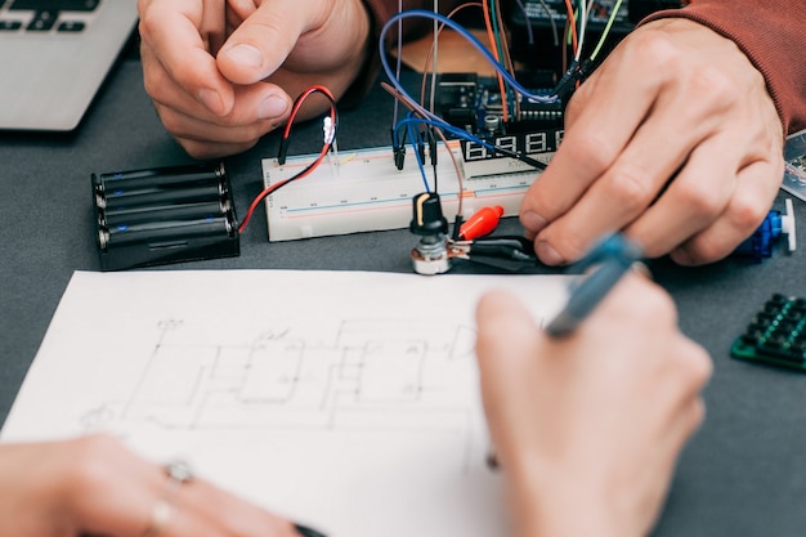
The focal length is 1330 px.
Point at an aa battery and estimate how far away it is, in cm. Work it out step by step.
Location: (164, 232)
Endpoints: (98, 238), (232, 226)
Span in pixels = sqrt((232 - 98)^2 + (238 - 226)^2) = 135 px
Actual span ≈ 5.6 cm
Distance = focal length * actual span / span in pixels = 1330 * 5.6 / 135 = 55.2 cm
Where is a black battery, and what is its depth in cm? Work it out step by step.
Location: (164, 215)
Endpoints: (95, 220), (234, 211)
Span in pixels = sqrt((234 - 95)^2 + (220 - 211)^2) = 139 px
Actual span ≈ 5.8 cm
Distance = focal length * actual span / span in pixels = 1330 * 5.8 / 139 = 55.5 cm
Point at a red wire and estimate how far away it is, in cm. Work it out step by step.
Location: (286, 137)
Endpoints: (242, 232), (328, 90)
Span in pixels = sqrt((328 - 242)^2 + (232 - 90)^2) = 166 px
Actual span ≈ 7.3 cm
Distance = focal length * actual span / span in pixels = 1330 * 7.3 / 166 = 58.5 cm
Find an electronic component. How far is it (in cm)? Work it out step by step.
Location: (383, 189)
Endpoints: (267, 200), (537, 174)
Span in pixels = sqrt((537 - 267)^2 + (200 - 174)^2) = 271 px
Actual span ≈ 11.6 cm
Distance = focal length * actual span / span in pixels = 1330 * 11.6 / 271 = 56.9 cm
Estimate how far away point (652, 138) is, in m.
0.508
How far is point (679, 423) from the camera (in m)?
0.422
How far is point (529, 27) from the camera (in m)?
0.649
